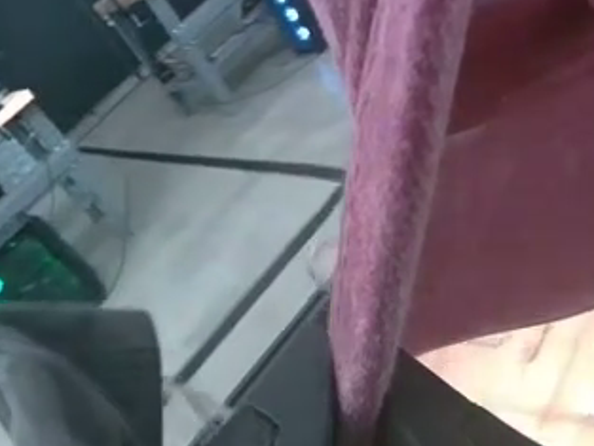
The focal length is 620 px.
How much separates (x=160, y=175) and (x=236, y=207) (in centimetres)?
96.4

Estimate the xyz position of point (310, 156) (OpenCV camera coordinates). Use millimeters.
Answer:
(55, -281, 2646)

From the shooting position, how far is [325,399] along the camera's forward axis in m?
0.08

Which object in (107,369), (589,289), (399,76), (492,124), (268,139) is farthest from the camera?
(268,139)

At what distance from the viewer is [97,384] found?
0.910ft

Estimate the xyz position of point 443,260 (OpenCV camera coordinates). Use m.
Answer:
(0.034, 0.009, 0.144)

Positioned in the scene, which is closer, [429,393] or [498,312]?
[429,393]

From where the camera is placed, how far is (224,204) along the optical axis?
2776 mm

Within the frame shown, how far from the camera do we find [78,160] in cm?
305.0

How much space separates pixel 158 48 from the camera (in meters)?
3.65

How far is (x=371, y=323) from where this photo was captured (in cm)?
7.6

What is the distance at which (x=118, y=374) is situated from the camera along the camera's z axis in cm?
29.0

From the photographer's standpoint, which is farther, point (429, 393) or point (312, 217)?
point (312, 217)

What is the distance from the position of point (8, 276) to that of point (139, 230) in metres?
0.68

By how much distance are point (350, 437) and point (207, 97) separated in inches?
155.60

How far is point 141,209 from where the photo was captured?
3252mm

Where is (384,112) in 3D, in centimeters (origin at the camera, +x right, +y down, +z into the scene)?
(1.0, -1.2, 6.9)

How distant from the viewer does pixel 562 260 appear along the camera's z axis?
0.15 m

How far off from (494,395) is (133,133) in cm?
417.4

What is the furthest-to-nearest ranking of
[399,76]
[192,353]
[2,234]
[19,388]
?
[2,234]
[192,353]
[19,388]
[399,76]

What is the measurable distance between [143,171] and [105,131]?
1.19m

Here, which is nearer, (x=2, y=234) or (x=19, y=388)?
(x=19, y=388)

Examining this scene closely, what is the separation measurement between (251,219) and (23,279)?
1034 mm
